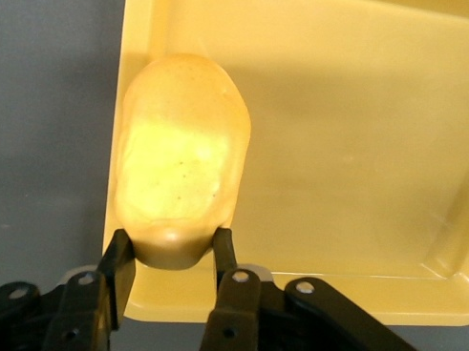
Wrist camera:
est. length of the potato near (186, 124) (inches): 3.5
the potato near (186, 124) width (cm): 5.1
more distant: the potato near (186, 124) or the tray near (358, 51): tray
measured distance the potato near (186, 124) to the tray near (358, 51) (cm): 15.4
